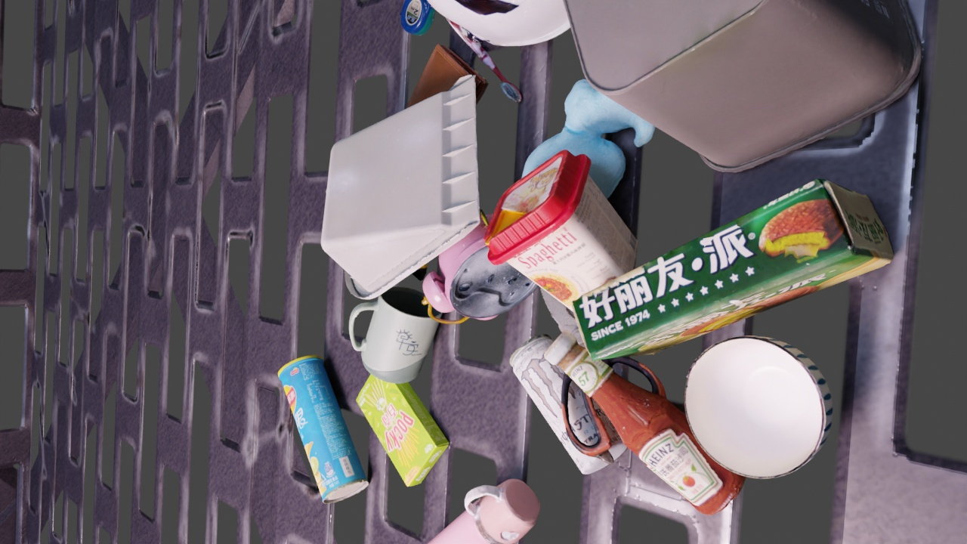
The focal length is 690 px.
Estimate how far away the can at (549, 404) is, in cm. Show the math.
Edges: (524, 343), (607, 465)
Real span ≈ 15.7 cm
Span in the image = √((607 − 524)² + (465 − 343)²) = 148 px
Depth = focal length × real span / span in the image = 690 × 15.7 / 148 = 73.2 cm
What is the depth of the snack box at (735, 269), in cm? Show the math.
Edges: (578, 326), (877, 212)
Real span ≈ 27.3 cm
Span in the image = √((877 − 578)² + (326 − 212)²) = 320 px
Depth = focal length × real span / span in the image = 690 × 27.3 / 320 = 58.9 cm
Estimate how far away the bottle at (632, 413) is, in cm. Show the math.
Edges: (557, 337), (730, 502)
Real span ≈ 21.9 cm
Span in the image = √((730 − 557)² + (502 − 337)²) = 239 px
Depth = focal length × real span / span in the image = 690 × 21.9 / 239 = 63.2 cm
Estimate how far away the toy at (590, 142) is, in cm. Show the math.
Edges: (584, 79), (522, 176)
Real span ≈ 12.1 cm
Span in the image = √((584 − 522)² + (176 − 79)²) = 115 px
Depth = focal length × real span / span in the image = 690 × 12.1 / 115 = 72.6 cm
